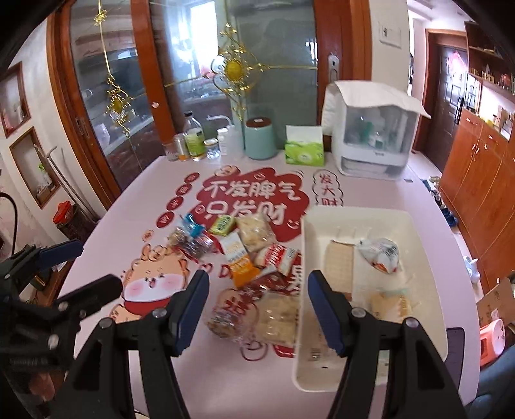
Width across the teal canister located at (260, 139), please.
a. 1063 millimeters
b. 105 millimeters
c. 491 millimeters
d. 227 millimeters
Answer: b.
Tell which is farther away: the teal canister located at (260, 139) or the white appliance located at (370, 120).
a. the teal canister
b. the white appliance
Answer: a.
